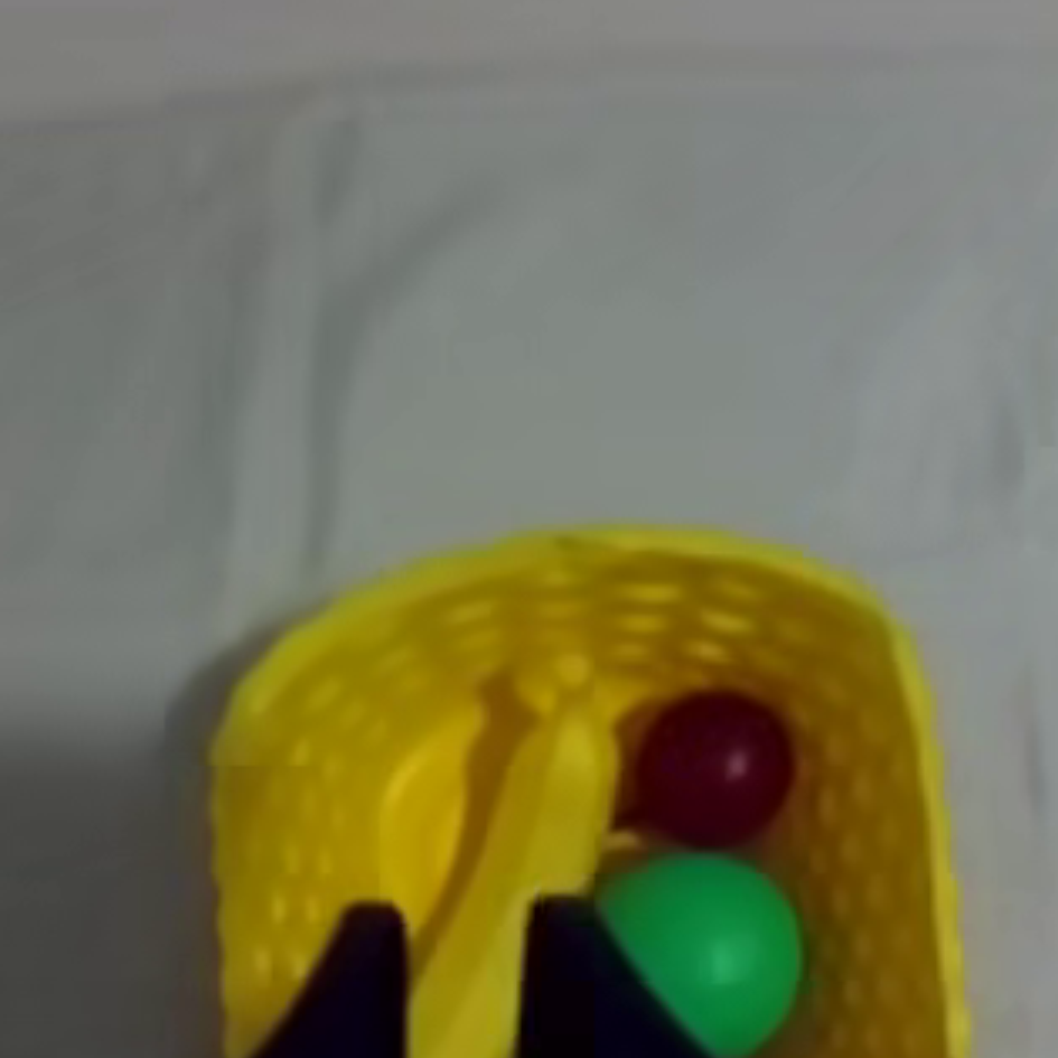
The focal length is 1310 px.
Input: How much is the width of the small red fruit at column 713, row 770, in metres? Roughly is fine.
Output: Approximately 0.05 m
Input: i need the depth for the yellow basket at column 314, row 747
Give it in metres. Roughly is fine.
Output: Approximately 0.37 m
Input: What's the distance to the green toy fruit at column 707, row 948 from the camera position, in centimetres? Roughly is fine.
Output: Approximately 34 cm
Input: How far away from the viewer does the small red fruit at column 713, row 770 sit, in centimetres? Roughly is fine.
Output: Approximately 38 cm
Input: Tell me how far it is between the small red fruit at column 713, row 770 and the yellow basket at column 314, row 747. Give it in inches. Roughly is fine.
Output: Approximately 5 in
